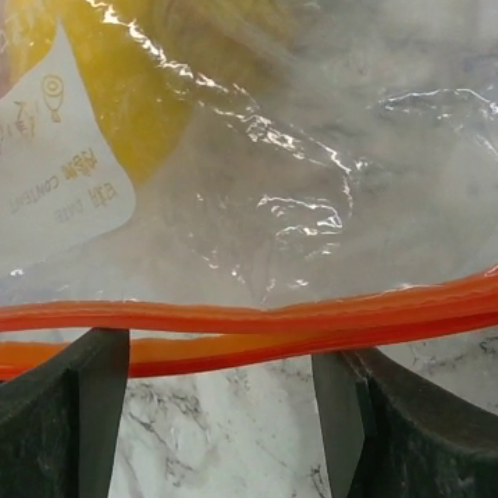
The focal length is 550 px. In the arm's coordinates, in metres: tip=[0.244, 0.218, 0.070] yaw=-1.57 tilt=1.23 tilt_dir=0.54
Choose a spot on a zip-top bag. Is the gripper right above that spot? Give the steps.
Zip-top bag: pixel (354, 159)
Going straight down, the gripper lands at: (219, 325)
Offset right in the picture ~ -0.002 m
Offset up in the picture ~ 0.054 m
Picture right, in the arm's axes = (cos(yaw), sin(yaw)) = (cos(-1.57), sin(-1.57)) = (0.001, -1.000)
Picture up, in the arm's axes = (-sin(yaw), cos(yaw)) = (1.000, 0.001)
Move = offset right * picture right + offset up * picture up = -0.002 * (0.001, -1.000) + 0.054 * (1.000, 0.001) = (0.054, 0.002) m
New position = tip + move = (0.244, 0.218) + (0.054, 0.002) = (0.298, 0.220) m
Length of the move = sqrt(0.054**2 + 0.002**2) = 0.054 m
Lined up (within 0.02 m)? 0.054 >= 0.02, so no
